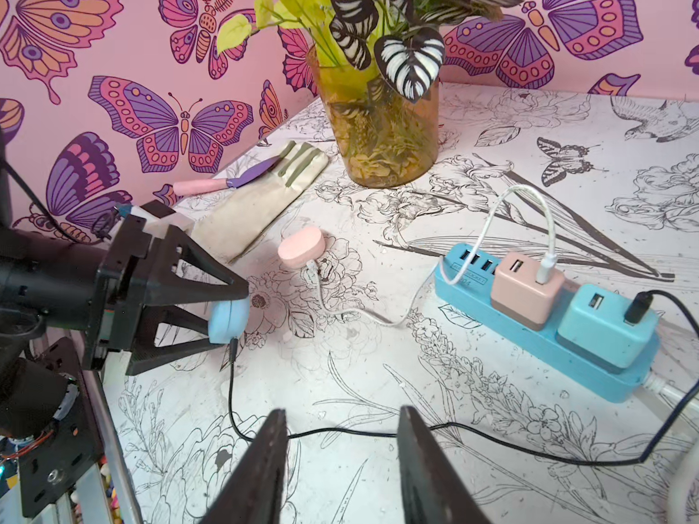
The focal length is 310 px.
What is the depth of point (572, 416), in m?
0.224
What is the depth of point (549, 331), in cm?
23.4
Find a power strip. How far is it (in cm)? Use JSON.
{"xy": [527, 343], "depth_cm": 25.2}
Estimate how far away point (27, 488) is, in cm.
29.0
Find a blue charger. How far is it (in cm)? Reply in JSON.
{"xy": [598, 330], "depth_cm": 19.3}
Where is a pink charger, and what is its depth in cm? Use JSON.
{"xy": [525, 289], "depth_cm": 21.9}
